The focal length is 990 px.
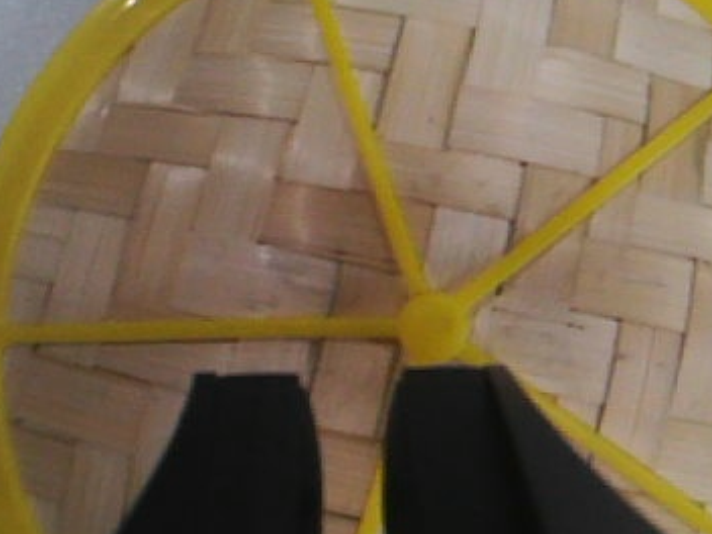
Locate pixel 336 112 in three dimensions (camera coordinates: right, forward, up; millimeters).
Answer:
(-4, 220, 34)

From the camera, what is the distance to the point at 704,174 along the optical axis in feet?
0.734

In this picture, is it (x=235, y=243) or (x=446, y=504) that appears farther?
(x=235, y=243)

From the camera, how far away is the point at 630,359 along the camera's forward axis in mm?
214

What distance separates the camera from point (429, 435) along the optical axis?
0.109 m

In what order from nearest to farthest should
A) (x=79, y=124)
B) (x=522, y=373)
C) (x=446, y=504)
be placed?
(x=446, y=504) → (x=522, y=373) → (x=79, y=124)

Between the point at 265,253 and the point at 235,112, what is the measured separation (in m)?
0.034

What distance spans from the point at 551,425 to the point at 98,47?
0.550ft

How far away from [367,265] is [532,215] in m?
0.037

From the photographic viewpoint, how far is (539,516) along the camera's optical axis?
3.55 inches

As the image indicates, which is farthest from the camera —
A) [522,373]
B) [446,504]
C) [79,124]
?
[79,124]

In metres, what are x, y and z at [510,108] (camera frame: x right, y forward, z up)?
(0.035, 0.220, 0.035)

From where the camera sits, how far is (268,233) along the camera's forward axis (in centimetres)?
21.7

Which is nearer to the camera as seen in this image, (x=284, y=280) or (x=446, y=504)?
(x=446, y=504)

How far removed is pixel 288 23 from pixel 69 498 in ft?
0.382

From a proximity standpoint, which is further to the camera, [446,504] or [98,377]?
[98,377]

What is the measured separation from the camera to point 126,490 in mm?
219

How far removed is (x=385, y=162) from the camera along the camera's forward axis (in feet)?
0.711

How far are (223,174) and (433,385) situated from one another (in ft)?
0.377

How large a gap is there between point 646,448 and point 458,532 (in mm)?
132

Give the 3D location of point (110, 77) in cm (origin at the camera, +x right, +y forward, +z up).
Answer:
(-5.8, 23.2, 4.5)

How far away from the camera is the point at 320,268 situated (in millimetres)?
214

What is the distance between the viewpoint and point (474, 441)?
4.20 inches
